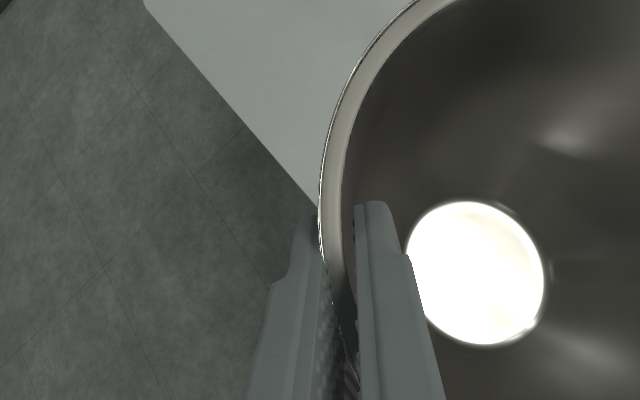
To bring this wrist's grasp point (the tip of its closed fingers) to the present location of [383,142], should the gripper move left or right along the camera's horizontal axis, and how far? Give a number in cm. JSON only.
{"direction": "right", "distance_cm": 1.9}

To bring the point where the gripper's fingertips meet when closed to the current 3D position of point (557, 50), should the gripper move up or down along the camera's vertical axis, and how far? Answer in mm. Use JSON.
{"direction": "up", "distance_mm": 72}

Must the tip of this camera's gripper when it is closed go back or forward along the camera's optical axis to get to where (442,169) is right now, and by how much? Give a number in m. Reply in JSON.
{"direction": "forward", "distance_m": 0.082}

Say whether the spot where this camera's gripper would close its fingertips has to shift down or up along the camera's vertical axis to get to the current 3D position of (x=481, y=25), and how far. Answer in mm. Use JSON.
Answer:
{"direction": "up", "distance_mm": 75}

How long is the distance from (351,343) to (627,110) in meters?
0.183

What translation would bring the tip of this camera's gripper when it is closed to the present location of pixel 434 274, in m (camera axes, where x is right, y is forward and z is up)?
(0.056, 0.084, -0.039)

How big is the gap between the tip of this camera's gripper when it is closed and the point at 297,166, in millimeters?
278

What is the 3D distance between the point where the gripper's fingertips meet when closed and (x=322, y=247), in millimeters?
42

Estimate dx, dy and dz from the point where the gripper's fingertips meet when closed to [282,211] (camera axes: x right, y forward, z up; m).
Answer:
(-0.131, 1.118, -0.033)

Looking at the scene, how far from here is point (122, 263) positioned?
1.459 meters

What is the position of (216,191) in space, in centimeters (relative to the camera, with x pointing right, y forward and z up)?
(-36.0, 137.3, 3.0)

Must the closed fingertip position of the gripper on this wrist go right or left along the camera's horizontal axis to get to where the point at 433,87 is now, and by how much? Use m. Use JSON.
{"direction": "right", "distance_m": 0.042}

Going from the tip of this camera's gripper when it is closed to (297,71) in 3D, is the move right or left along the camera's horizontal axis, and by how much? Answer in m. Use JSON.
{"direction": "left", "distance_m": 0.036}

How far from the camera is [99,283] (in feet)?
4.853

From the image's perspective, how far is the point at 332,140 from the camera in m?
0.117

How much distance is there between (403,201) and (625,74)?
0.116 m

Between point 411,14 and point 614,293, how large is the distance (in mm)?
182

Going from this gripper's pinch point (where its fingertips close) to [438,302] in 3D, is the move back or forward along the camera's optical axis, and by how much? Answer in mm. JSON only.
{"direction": "forward", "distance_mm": 79}

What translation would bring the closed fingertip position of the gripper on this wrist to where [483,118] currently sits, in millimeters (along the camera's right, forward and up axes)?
(77, 66, 48)

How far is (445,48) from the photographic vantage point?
161 mm
